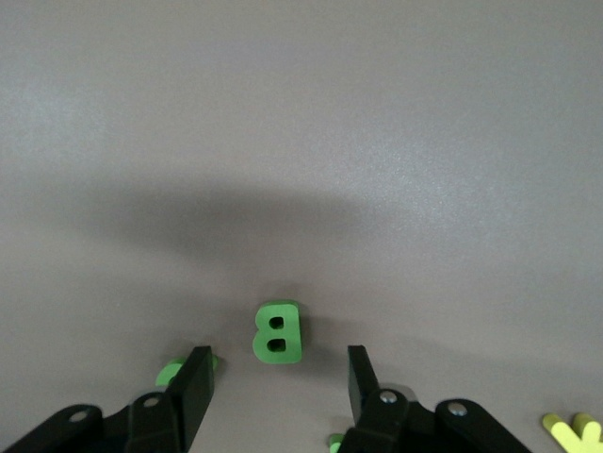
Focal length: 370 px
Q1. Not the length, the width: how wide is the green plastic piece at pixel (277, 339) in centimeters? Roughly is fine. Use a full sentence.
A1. Side to side, the width of the green plastic piece at pixel (277, 339) is about 2 centimetres.

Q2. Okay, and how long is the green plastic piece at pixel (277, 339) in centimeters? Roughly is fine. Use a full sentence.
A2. The estimate for the length of the green plastic piece at pixel (277, 339) is 3 centimetres.

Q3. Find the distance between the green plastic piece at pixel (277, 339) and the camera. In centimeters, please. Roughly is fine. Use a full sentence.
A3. The z-distance from the camera to the green plastic piece at pixel (277, 339) is 19 centimetres.

